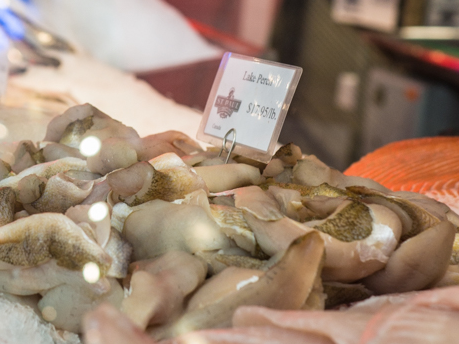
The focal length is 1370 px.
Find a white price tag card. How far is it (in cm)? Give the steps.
Pixel: (249, 102)
Opposite edges: (213, 140), (281, 63)
Apparent span = √((281 − 213)² + (140 − 63)²) = 103 px
Physical span ≈ 9.5 cm
Distance = focal length × physical span ÷ apparent span = 1370 × 9.5 ÷ 103 = 126.4 cm
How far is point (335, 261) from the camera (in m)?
1.105
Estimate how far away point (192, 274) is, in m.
1.098
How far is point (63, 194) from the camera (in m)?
1.221
